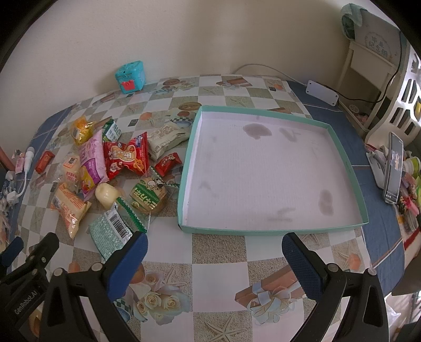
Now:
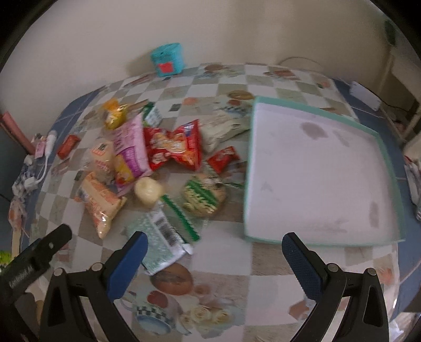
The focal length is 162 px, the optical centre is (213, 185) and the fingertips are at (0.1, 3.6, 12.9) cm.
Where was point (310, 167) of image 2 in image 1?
[250, 164]
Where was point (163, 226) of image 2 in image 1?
[116, 222]
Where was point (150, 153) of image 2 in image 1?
[108, 163]
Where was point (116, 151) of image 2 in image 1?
[81, 163]
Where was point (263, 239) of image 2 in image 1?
[202, 231]
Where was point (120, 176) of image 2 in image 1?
[84, 183]
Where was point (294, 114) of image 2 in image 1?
[237, 118]
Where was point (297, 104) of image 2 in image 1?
[242, 108]
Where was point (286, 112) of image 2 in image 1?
[230, 117]
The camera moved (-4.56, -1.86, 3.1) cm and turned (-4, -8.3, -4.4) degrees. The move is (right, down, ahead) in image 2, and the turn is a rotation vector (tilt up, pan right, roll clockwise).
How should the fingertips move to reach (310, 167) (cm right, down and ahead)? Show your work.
In image 1: (250, 164)
Lens distortion: too large to triangulate
Depth by eye ≈ 20.4 cm
Right of the camera ≈ 14.0 cm
Down from the camera ≈ -2.6 cm
Offset = (right, down, depth) − fingertips = (14.0, -2.6, 20.4) − (0.1, 3.6, 12.9) = (13.9, -6.2, 7.5) cm
Between the fingers? no
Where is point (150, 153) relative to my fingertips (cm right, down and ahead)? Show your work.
In image 1: (108, 163)
Lens distortion: too large to triangulate
Depth by eye ≈ 20.5 cm
Right of the camera ≈ -8.5 cm
Down from the camera ≈ -4.3 cm
Offset = (right, down, depth) − fingertips = (-8.5, -4.3, 20.5) − (0.1, 3.6, 12.9) = (-8.6, -7.9, 7.6) cm
Between the fingers? no
